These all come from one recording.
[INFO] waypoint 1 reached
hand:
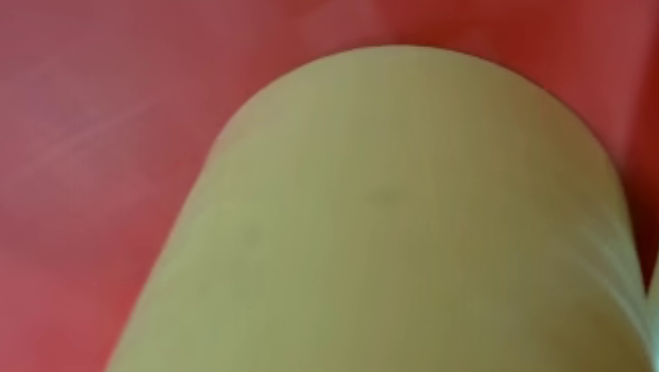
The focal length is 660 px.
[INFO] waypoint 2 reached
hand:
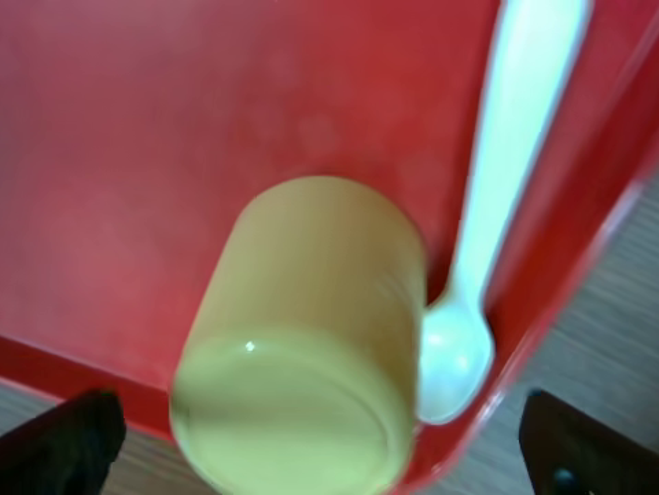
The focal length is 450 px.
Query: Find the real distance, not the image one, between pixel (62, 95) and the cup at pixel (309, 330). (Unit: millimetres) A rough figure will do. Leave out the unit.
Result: 129
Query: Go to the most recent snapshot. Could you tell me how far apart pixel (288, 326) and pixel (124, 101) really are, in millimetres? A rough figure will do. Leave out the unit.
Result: 108
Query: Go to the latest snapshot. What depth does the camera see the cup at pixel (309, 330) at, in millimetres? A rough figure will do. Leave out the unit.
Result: 103
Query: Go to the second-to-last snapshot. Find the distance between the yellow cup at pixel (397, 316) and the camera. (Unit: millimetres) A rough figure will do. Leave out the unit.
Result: 65
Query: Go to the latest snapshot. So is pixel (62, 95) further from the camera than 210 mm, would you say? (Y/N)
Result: N
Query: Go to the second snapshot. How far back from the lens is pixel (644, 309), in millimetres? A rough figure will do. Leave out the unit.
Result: 170
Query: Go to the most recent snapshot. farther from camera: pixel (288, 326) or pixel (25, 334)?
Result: pixel (25, 334)
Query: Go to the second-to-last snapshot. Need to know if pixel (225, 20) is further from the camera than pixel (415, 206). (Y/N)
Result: Y
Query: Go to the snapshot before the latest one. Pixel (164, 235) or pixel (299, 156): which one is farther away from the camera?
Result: pixel (164, 235)
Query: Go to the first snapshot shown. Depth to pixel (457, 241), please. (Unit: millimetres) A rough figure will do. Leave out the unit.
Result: 72
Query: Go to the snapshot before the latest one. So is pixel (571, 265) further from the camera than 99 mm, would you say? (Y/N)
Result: N
